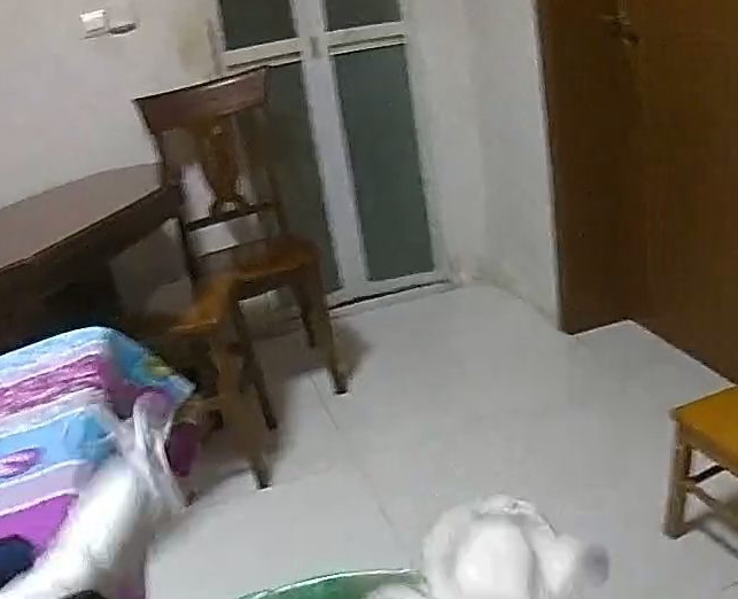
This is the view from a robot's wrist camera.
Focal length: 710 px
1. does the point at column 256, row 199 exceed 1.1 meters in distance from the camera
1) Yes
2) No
1) Yes
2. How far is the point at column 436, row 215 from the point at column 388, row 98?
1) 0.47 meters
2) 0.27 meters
1) 0.47 meters
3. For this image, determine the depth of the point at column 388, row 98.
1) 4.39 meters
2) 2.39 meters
2) 2.39 meters
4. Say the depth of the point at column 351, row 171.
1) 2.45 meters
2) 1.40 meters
1) 2.45 meters
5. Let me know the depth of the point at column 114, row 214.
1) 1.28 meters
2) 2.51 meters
1) 1.28 meters
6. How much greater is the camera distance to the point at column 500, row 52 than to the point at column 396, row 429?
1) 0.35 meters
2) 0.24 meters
1) 0.35 meters
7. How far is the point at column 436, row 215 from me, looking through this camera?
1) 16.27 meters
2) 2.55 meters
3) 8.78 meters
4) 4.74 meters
2) 2.55 meters
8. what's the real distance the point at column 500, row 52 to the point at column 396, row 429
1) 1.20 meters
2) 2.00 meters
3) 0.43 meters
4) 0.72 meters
1) 1.20 meters
